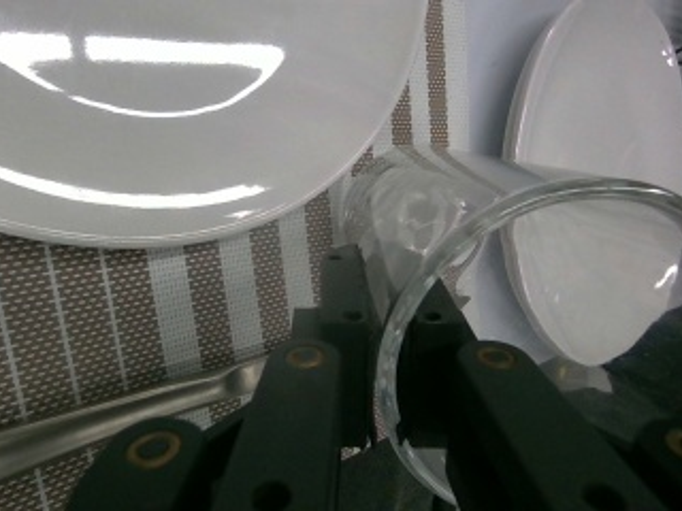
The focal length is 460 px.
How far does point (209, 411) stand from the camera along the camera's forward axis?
6.02 inches

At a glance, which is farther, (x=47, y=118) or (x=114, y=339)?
(x=114, y=339)

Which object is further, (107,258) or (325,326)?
(107,258)

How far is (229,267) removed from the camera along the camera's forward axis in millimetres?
153

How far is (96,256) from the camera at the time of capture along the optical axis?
0.417 ft

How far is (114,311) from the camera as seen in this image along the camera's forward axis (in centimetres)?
13.1

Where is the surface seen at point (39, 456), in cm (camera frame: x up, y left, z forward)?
(-5.5, 8.2, 12.2)

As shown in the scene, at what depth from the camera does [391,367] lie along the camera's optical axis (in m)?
0.081

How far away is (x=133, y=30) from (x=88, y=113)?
0.027 m

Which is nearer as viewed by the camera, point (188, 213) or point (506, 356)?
point (506, 356)

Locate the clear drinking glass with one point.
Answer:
[557,320]

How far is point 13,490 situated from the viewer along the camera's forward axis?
12.0cm

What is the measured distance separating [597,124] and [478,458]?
27.0 cm

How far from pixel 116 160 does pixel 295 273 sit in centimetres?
7.2

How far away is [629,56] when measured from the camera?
11.05 inches

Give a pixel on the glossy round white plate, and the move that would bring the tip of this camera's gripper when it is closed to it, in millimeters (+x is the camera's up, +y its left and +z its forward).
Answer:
[139, 105], offset (49, 62, 13)

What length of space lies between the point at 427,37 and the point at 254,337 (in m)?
0.144

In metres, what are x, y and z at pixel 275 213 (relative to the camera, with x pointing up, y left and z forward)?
(0.013, 0.020, 0.141)

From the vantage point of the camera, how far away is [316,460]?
5.2cm
